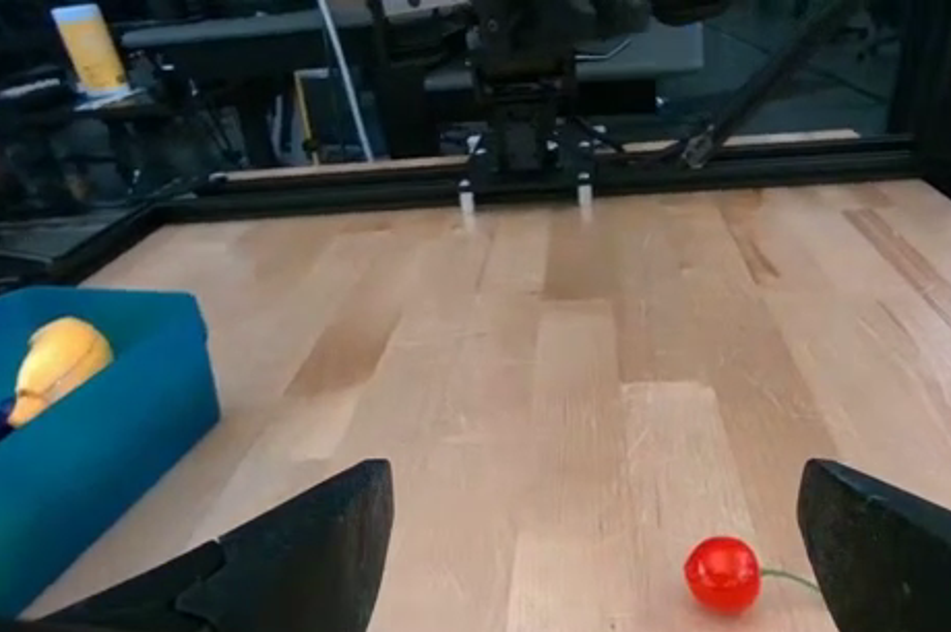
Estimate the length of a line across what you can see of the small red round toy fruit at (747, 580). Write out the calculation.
True span ≈ 2.1 cm
Opposite edges: (728, 613), (759, 560)
Span in the image = sqrt((759 - 728)^2 + (613 - 560)^2) = 61 px
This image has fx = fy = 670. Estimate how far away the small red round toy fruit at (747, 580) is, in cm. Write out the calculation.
Distance from the camera = focal length * true span / span in the image = 670 * 2.1 / 61 = 23.1 cm
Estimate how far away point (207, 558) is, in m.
0.07
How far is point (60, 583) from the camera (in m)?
0.27
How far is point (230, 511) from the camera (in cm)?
29.9
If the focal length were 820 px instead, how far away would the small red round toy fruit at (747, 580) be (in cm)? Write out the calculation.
Distance from the camera = focal length * true span / span in the image = 820 * 2.1 / 61 = 28.2 cm
